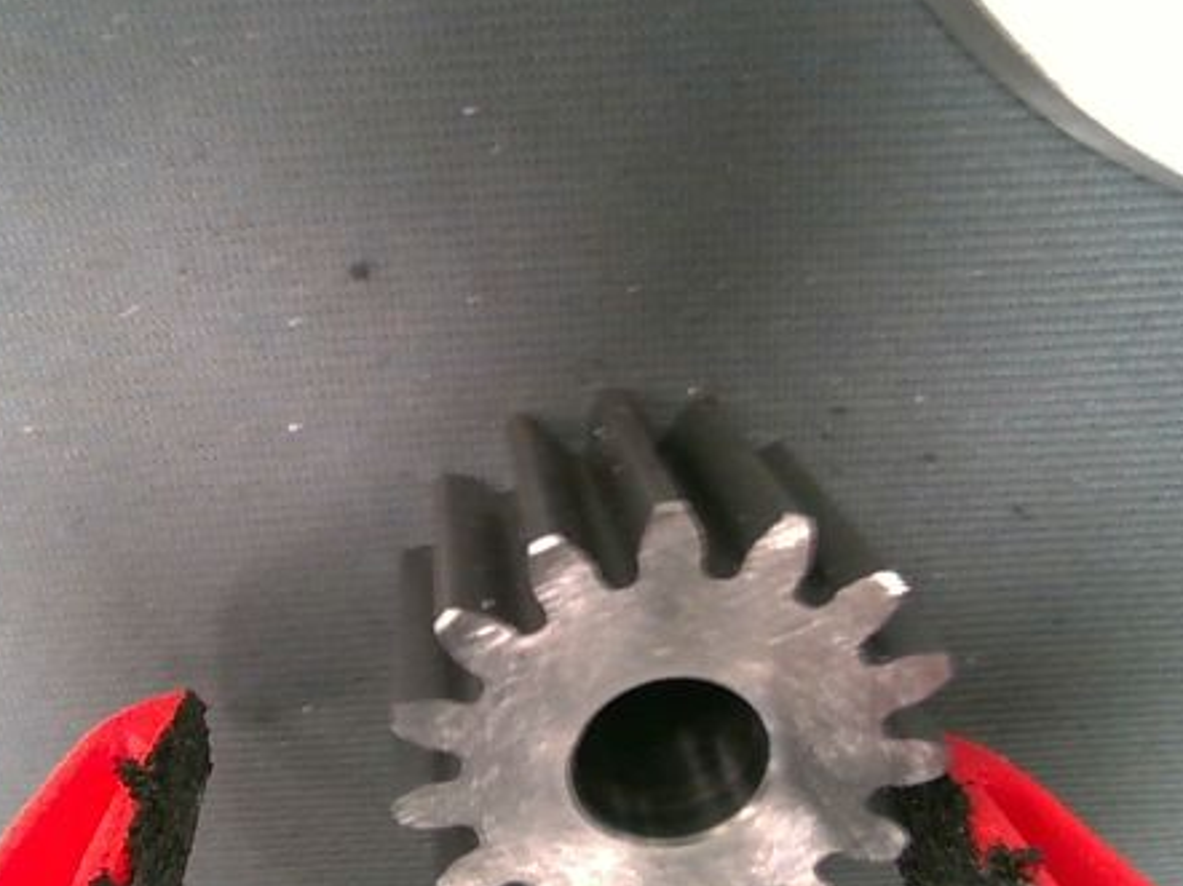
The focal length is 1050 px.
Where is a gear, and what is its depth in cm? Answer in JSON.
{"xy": [659, 713], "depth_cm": 8.5}
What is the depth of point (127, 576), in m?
0.095
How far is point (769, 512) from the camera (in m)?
0.072
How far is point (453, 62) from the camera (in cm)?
7.8
